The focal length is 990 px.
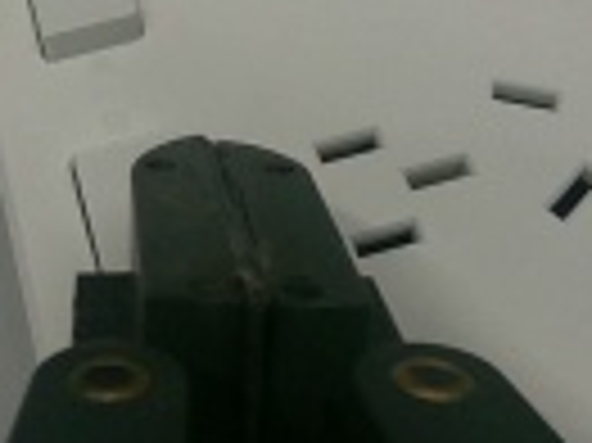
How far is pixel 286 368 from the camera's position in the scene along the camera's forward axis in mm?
77

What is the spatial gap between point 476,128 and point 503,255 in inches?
0.67

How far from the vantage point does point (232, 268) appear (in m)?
0.08

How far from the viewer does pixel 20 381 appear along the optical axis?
5.29 inches

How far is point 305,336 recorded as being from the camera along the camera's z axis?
77 mm

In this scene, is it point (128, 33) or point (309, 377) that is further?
point (128, 33)

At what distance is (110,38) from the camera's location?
128mm

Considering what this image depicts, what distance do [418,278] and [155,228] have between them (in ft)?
0.14

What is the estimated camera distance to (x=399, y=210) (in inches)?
4.81

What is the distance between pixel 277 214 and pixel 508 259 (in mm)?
42

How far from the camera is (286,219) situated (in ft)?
0.29

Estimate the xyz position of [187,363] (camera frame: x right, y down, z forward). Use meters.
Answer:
(-0.009, 0.011, 0.078)

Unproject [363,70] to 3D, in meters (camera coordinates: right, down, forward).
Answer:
(0.008, -0.020, 0.130)

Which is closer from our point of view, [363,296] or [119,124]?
[363,296]

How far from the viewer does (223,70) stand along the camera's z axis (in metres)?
0.13

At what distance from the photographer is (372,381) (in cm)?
7.4

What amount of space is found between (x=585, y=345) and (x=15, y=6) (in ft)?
0.27

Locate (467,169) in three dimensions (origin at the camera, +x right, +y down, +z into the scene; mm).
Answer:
(20, -7, 126)

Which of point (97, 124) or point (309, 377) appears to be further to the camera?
point (97, 124)

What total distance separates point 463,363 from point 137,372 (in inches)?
0.95
